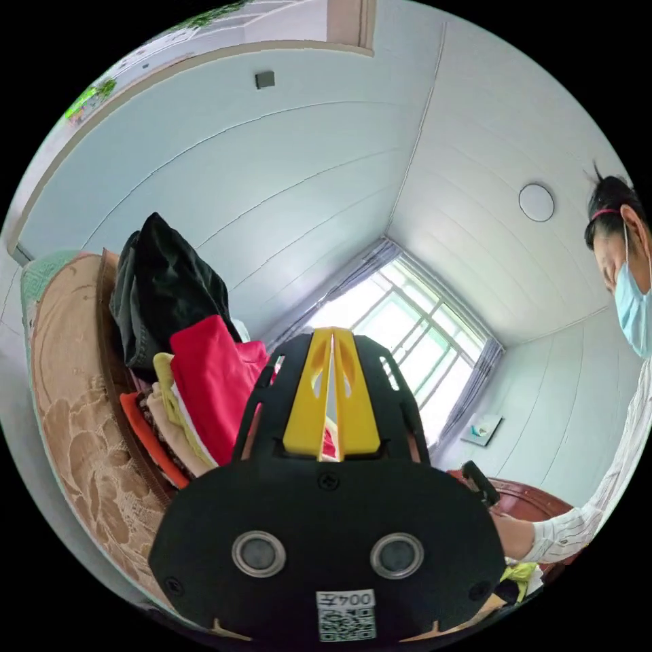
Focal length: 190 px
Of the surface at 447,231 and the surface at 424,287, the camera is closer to the surface at 447,231.
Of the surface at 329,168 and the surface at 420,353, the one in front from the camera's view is the surface at 329,168.
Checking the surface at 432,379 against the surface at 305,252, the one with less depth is the surface at 305,252.
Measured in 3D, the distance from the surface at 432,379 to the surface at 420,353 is 2 feet.
